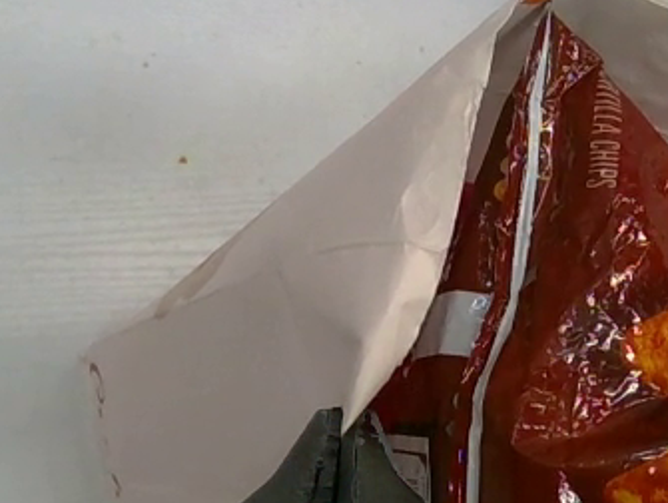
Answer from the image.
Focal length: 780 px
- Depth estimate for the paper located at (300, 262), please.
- 0.153 m
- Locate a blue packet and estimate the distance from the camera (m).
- can't see any blue packet
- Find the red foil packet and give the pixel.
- (619, 304)
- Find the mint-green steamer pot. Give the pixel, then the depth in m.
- mint-green steamer pot not visible
